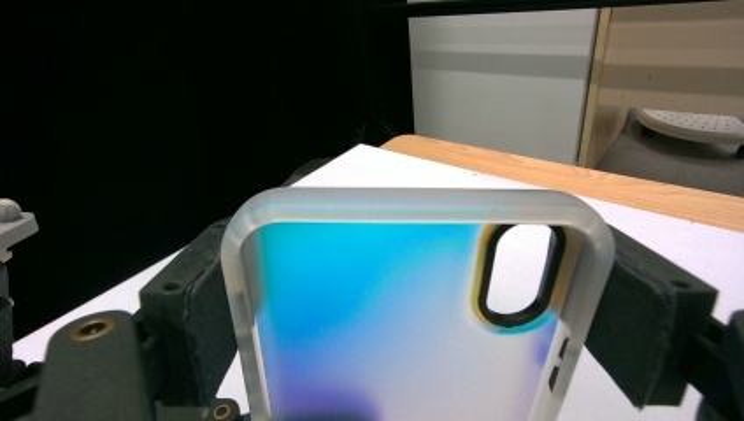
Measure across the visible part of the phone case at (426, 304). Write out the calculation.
Real span ≈ 7.2 cm
Opposite edges: (230, 304), (595, 304)
Span in pixels = 595 − 230 = 365 px
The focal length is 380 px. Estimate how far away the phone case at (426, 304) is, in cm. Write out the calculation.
Distance from the camera = focal length × real span / span in pixels = 380 × 7.2 / 365 = 7.5 cm
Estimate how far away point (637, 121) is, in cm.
182.1
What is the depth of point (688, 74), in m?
1.104
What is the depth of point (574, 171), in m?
0.467
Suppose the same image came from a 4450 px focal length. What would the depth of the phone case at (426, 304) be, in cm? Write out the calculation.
Distance from the camera = focal length × real span / span in pixels = 4450 × 7.2 / 365 = 87.8 cm
